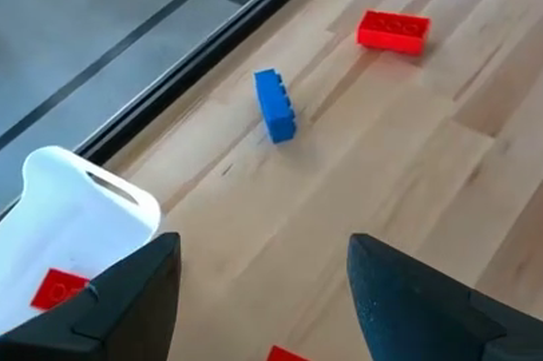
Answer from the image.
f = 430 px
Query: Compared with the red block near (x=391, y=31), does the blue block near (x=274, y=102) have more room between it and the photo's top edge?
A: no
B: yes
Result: B
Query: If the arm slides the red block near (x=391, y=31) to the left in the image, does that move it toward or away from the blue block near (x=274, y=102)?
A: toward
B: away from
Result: A
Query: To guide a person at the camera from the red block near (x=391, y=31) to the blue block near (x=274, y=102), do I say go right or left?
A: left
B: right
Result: A
